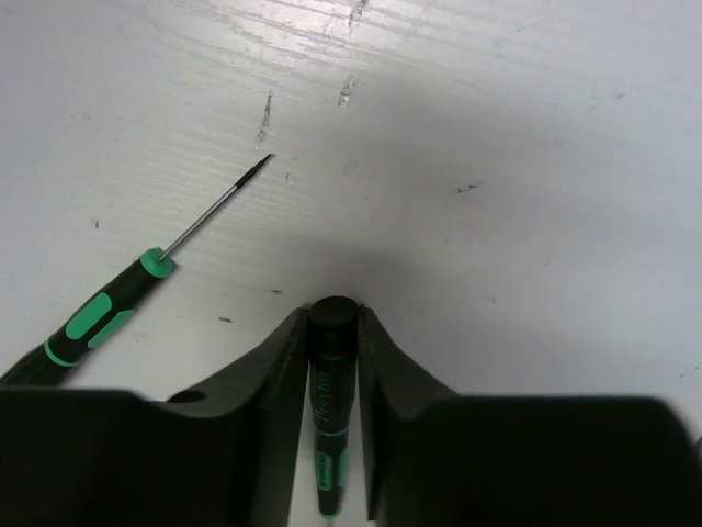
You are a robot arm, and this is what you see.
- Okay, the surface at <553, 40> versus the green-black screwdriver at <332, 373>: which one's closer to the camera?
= surface at <553, 40>
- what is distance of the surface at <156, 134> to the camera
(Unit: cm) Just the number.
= 13
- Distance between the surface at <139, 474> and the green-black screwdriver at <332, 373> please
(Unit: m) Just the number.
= 0.10
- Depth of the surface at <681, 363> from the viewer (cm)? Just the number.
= 16
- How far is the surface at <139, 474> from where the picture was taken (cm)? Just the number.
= 4
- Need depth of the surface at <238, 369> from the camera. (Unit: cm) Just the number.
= 9
